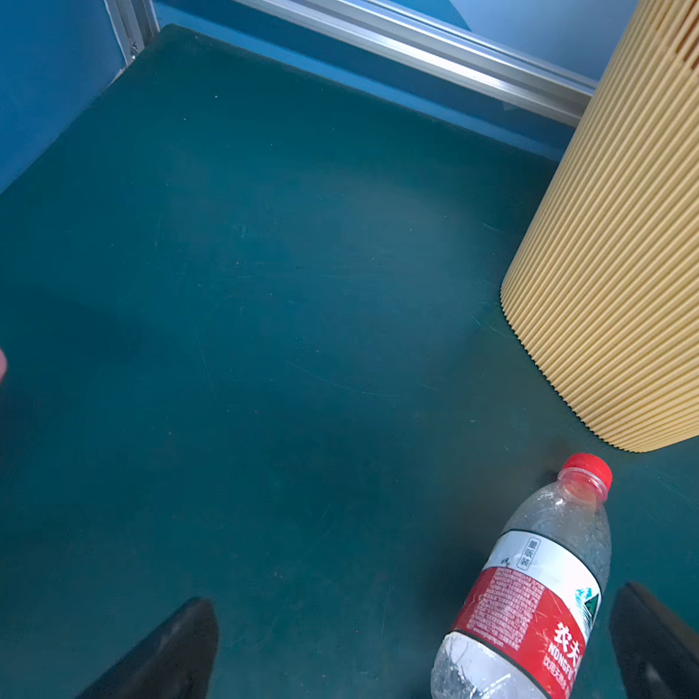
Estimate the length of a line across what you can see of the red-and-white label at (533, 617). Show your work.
True size ≈ 5.9 cm
Endpoints: (511, 659), (568, 551)
Size in the image = sqrt((568 - 511)^2 + (659 - 551)^2) = 122 px
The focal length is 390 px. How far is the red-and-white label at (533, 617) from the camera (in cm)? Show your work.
Distance from the camera = focal length * true size / size in the image = 390 * 5.9 / 122 = 18.9 cm
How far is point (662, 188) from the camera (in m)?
0.198
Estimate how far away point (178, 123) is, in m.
0.358
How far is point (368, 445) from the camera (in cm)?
27.5
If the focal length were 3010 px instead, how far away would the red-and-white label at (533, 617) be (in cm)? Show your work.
Distance from the camera = focal length * true size / size in the image = 3010 * 5.9 / 122 = 145.6 cm
